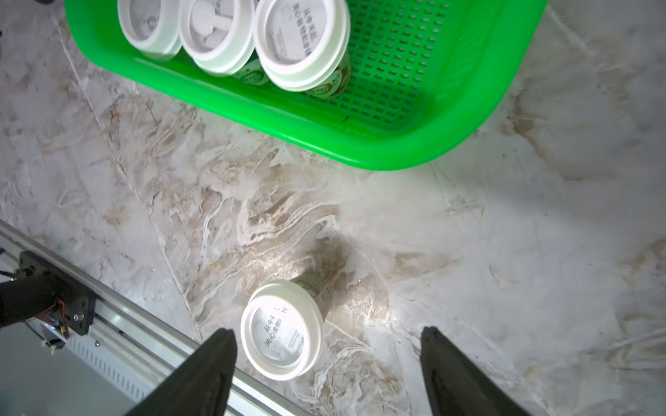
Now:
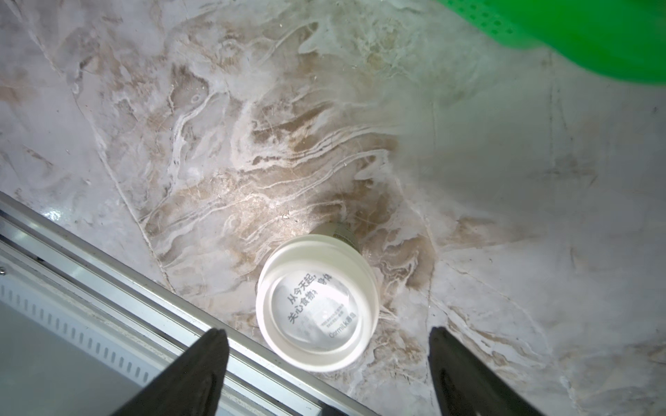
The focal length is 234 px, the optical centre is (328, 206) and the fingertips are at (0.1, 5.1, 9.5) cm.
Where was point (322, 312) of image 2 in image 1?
[287, 336]
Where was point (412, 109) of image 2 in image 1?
[343, 185]
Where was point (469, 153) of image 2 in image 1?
[387, 207]
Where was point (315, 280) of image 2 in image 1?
[279, 312]
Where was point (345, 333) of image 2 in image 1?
[300, 348]
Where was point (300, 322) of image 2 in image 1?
[273, 345]
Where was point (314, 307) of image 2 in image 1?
[281, 333]
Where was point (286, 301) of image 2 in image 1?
[263, 330]
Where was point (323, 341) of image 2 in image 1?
[289, 358]
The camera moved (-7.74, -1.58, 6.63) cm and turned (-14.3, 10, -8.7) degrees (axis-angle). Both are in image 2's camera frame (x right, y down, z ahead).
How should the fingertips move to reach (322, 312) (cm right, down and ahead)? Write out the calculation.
In image 1: (287, 336)
Lens distortion: small
Without the rotation = (287, 336) rotated by (14.3, -10, 8.7) degrees = (235, 262)
Shift in x = 235 - 322 = -87 px
Pixels from centre = 235 - 328 = -93 px
Depth = (focal length * move right - pixels from centre * move ahead) / shift = (234 * (-7.74) - (-93) * 6.63) / (-87) = (-1811.16 - (-616.59)) / (-87) = -1194.57 / (-87) = 13.7 cm
Right of the camera: about -0.3 cm
Down from the camera: about 5.8 cm
Offset = (right, down, depth) - fingertips = (-0.3, 5.8, 13.7) - (0.1, 5.1, 9.5) = (-0.4, 0.7, 4.2) cm
Would the fingertips close on that exact spot? no
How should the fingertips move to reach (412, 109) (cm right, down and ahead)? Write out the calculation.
In image 1: (343, 185)
Lens distortion: small
Without the rotation = (343, 185) rotated by (14.3, -10, 8.7) degrees = (310, 123)
Shift in x = 310 - 412 = -102 px
Pixels from centre = 310 - 328 = -18 px
Depth = (focal length * move right - pixels from centre * move ahead) / shift = (234 * (-7.74) - (-18) * 6.63) / (-102) = (-1811.16 - (-119.34)) / (-102) = -1691.82 / (-102) = 16.6 cm
Right of the camera: about 6.0 cm
Down from the camera: about -6.5 cm
Offset = (right, down, depth) - fingertips = (6.0, -6.5, 16.6) - (0.1, 5.1, 9.5) = (5.9, -11.6, 7.1) cm
Would the fingertips close on that exact spot? no
